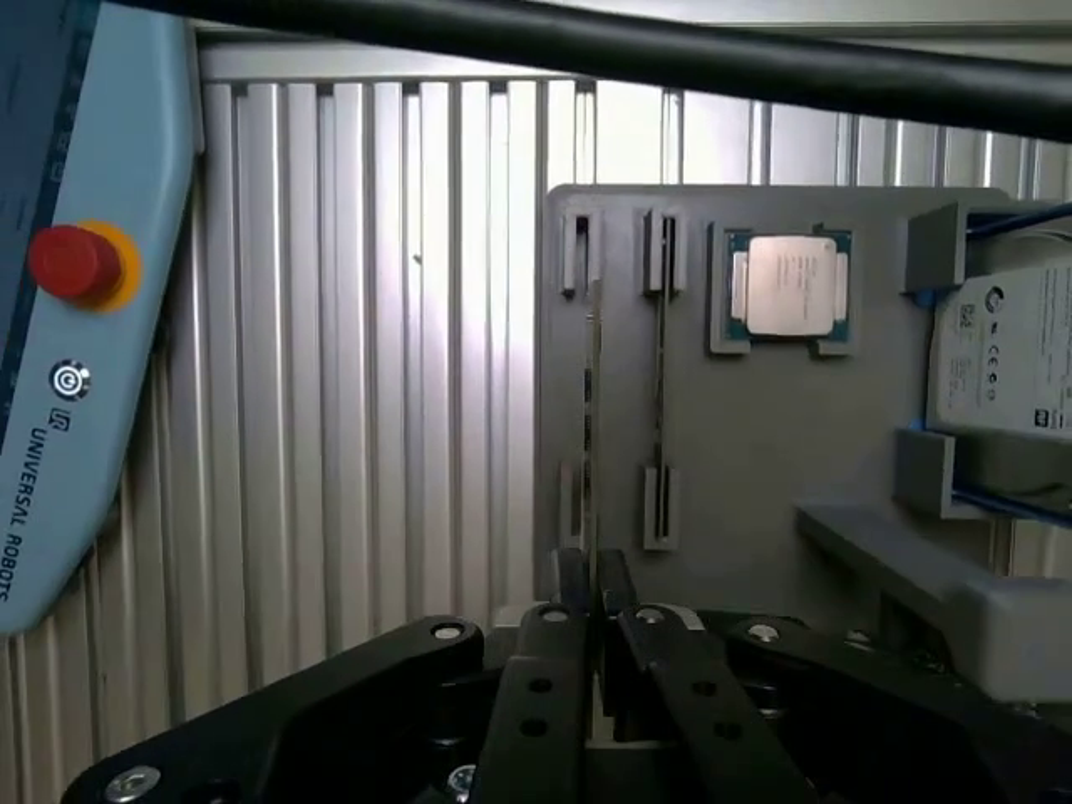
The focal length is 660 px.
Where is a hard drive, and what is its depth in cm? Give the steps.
Location: (1005, 352)
Opposite edges: (1000, 272), (1000, 431)
Size in pixels = 431 - 272 = 159 px
Physical size ≈ 5.9 cm
Distance from the camera = focal length * physical size / size in pixels = 660 * 5.9 / 159 = 24.5 cm
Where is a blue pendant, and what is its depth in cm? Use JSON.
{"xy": [101, 201], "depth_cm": 27.0}
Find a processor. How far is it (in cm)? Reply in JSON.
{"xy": [788, 285], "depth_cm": 28.0}
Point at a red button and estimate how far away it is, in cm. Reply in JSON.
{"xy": [76, 262], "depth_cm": 25.5}
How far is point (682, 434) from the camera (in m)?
0.299
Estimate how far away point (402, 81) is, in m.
0.302
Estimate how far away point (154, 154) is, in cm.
26.9
